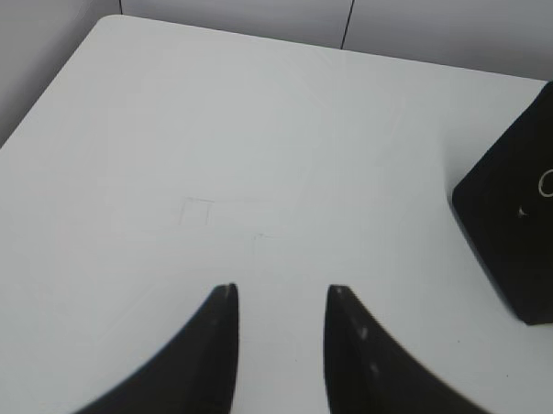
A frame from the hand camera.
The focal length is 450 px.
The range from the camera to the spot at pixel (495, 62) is 73 centimeters.
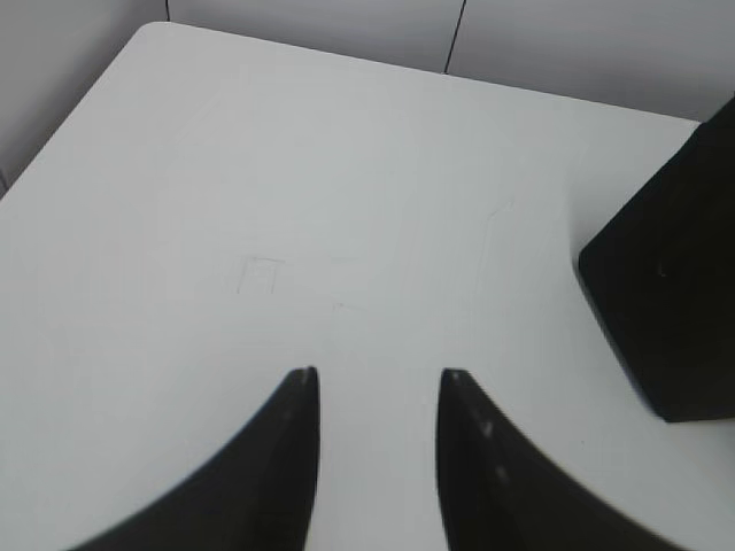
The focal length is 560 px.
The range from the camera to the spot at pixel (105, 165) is 52 centimeters.
